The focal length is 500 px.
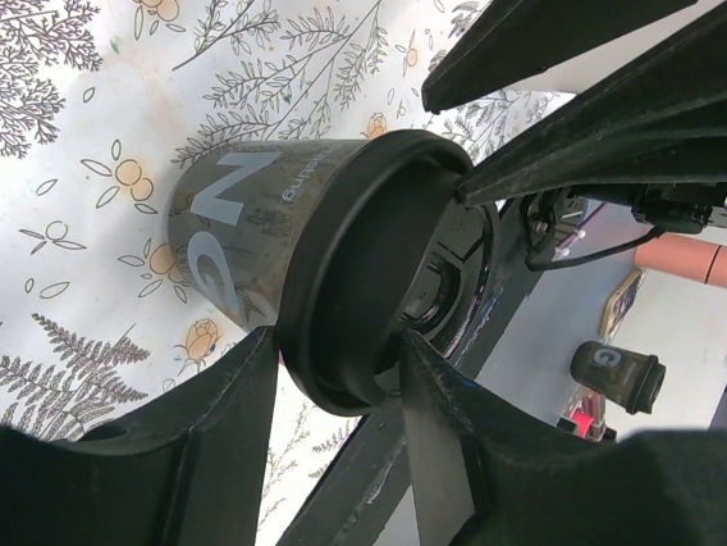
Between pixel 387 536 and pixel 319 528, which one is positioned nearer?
pixel 319 528

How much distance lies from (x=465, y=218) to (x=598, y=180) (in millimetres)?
35

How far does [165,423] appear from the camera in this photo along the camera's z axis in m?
0.076

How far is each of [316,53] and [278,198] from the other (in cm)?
11.4

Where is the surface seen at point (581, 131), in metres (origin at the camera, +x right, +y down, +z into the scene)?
(0.043, -0.028, 0.102)

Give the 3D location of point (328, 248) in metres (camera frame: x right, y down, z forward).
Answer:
(-0.009, -0.006, 0.121)

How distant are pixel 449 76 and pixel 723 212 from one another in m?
0.371

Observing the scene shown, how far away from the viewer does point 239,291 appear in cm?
15.5

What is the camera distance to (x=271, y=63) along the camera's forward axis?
209 mm

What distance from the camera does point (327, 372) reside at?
13.4 cm

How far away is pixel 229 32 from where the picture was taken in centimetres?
19.1

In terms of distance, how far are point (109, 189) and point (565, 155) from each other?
0.147 m

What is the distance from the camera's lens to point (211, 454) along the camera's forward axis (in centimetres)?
7.2

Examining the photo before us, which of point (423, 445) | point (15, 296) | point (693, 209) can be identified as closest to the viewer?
point (423, 445)

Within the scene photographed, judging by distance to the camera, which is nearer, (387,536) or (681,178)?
(681,178)

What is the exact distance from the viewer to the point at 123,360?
19.6cm

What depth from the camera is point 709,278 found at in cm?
78.4

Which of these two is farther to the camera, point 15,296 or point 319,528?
point 319,528

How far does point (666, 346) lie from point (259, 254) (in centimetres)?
252.4

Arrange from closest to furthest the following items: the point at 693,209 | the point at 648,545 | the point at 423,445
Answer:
1. the point at 648,545
2. the point at 423,445
3. the point at 693,209

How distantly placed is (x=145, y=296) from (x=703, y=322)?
2.596 m

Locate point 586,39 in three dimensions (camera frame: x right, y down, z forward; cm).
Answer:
(5.6, -5.9, 12.8)

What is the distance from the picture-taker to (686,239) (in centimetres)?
81.2
